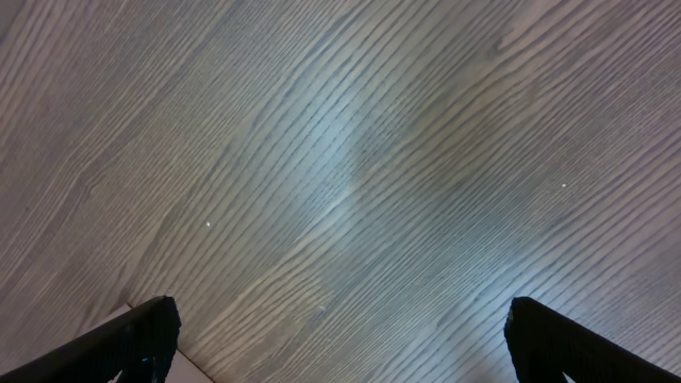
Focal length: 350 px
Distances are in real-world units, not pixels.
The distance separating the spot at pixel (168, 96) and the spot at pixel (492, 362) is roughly 43.9 centimetres.
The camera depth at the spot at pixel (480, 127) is 32.4 centimetres.
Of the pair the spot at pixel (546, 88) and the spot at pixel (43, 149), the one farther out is the spot at pixel (43, 149).
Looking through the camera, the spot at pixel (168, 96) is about 35.5 centimetres away.
